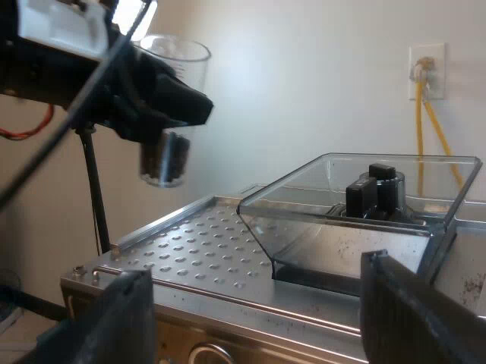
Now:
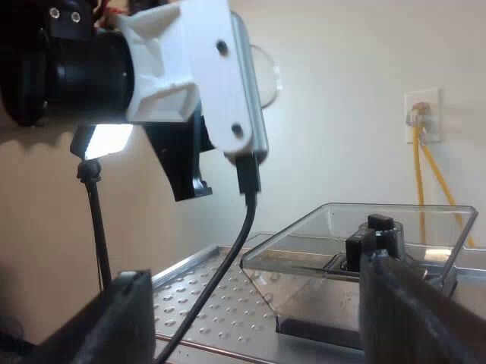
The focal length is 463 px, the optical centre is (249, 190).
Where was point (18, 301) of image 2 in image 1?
[15, 252]
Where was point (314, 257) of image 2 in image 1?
[312, 207]
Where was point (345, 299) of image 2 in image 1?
[343, 247]
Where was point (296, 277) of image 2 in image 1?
[294, 224]
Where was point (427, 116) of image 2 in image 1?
[432, 71]
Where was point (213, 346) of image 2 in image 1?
[209, 290]
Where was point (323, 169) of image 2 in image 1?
[322, 125]
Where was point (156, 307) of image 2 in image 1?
[151, 254]
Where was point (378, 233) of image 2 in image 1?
[379, 183]
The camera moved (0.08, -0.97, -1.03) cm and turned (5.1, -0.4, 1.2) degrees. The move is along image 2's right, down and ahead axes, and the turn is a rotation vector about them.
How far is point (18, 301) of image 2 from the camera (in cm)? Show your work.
Match in image 1: (15, 252)
Lens distortion: small
Corrected for the turn = (15, 252) rotated by (-5.1, 0.4, -1.2) degrees = (17, 299)
Disparity in y = 299 - 301 = -2 px, too small to triangulate
Estimated depth ≈ 228.0 cm
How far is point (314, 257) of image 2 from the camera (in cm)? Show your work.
Match in image 1: (312, 207)
Lens distortion: small
Corrected for the turn = (312, 207) rotated by (-5.1, 0.4, -1.2) degrees = (317, 247)
Disparity in y = 247 - 257 = -10 px
Pixels from centre = 247 - 190 = 57 px
Depth = (focal length · move down - pixels from centre · move ahead) / disparity = (463 · (-0.97) - 57 · (-1.03)) / (-10) = (-449.11 - (-58.71)) / (-10) = -390.4 / (-10) = 39.0 cm
